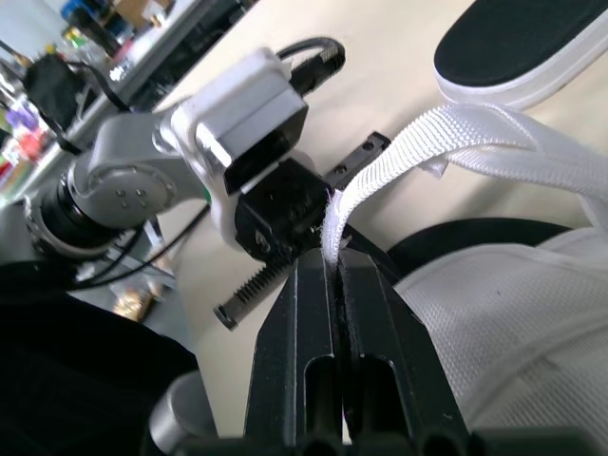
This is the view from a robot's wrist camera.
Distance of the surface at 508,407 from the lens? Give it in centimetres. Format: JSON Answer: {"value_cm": 8.7}
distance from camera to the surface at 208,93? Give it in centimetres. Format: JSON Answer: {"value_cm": 13.2}
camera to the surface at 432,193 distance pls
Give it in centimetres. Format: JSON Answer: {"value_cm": 21.0}
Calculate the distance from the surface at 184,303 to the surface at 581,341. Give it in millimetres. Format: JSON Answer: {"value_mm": 266}
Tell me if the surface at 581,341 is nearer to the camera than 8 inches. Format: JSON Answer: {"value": true}
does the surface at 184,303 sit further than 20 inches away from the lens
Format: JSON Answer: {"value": false}
